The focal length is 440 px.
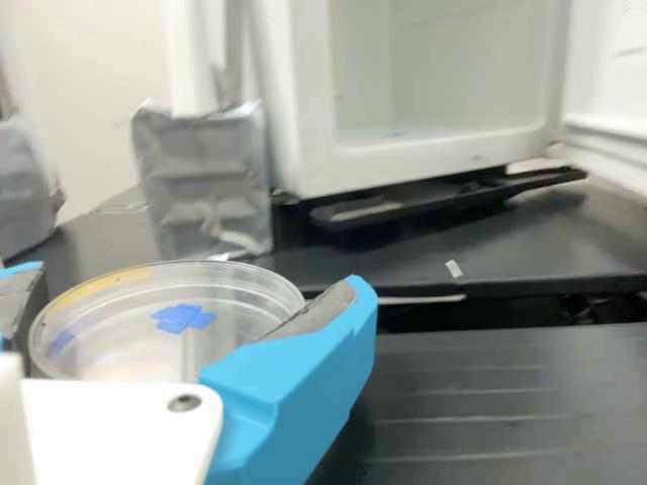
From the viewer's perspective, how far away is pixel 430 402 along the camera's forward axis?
0.17 meters

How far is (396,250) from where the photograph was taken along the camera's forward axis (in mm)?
344

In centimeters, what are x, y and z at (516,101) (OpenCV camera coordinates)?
(21.5, -16.1, 50.8)

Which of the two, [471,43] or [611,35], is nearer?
[611,35]

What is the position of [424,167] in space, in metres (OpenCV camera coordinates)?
(0.090, -0.070, 0.412)

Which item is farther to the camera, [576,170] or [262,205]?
[576,170]

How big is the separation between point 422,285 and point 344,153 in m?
0.14

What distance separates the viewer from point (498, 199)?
41.6 cm

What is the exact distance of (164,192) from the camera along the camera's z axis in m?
0.33

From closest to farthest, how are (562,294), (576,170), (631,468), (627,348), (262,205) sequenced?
(631,468) < (627,348) < (562,294) < (262,205) < (576,170)

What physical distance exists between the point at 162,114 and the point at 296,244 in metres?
0.14

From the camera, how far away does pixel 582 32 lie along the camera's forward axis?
431mm

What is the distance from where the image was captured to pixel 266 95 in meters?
0.37

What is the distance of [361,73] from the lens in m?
0.66

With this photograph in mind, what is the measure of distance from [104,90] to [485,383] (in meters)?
0.86

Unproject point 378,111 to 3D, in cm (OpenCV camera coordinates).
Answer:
(7.9, -20.4, 68.7)

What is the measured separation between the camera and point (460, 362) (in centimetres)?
18.8

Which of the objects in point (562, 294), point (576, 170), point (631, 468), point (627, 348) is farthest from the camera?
point (576, 170)

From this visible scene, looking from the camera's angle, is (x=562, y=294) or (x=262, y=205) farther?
(x=262, y=205)

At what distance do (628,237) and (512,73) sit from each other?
25.3cm

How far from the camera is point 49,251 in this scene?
416 millimetres

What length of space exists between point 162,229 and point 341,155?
15.3 cm

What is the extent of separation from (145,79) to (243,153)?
599 mm
